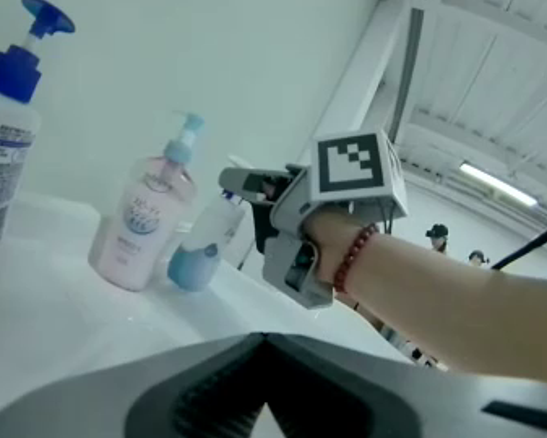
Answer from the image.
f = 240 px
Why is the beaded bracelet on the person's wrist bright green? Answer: The beaded bracelet is not bright green; it is dark red.
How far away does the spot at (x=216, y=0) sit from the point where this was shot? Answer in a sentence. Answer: The distance between the lens and the spot at (x=216, y=0) is 42 cm.
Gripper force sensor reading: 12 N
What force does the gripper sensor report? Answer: 12 N
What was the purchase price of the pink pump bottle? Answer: The price of the pink pump bottle cannot be determined from the photo.
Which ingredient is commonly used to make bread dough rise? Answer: Yeast
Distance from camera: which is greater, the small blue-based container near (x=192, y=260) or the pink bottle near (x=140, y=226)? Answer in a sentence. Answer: Depth comparison of the small blue-based container near (x=192, y=260) and the pink bottle near (x=140, y=226): the farther is the small blue-based container.
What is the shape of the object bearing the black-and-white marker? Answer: It is a cube.
